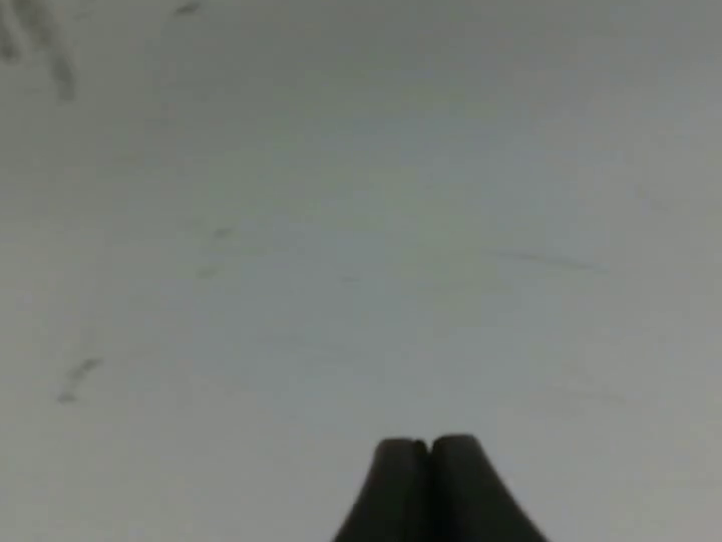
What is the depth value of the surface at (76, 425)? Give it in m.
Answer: 0.276 m
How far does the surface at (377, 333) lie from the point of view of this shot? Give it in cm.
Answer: 26.7 cm
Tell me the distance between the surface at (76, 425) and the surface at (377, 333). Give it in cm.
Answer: 9.4 cm
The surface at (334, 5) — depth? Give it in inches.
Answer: 11.0 in
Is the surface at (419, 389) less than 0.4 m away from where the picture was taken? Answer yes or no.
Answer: yes
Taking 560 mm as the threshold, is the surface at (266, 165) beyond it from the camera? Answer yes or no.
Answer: no
